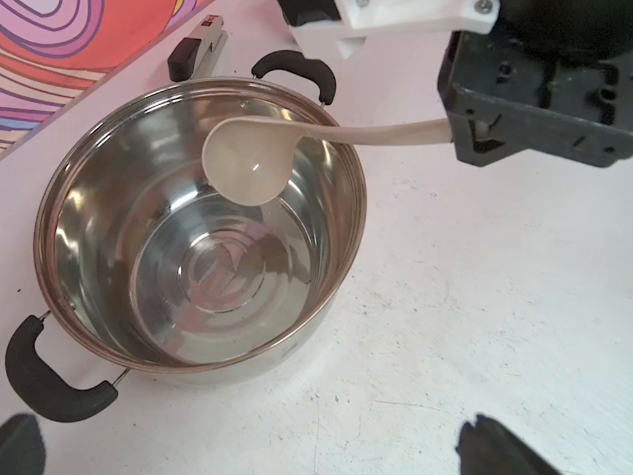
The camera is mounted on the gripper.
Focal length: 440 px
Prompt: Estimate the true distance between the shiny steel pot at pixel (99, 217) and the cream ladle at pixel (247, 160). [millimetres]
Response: 145

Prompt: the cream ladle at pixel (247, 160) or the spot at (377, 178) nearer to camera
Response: cream ladle at pixel (247, 160)

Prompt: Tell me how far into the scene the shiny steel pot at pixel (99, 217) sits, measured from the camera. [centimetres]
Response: 37.4

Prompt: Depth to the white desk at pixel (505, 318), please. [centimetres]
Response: 41.9

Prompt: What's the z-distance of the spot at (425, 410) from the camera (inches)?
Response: 14.9

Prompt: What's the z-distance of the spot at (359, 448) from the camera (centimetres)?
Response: 36.2

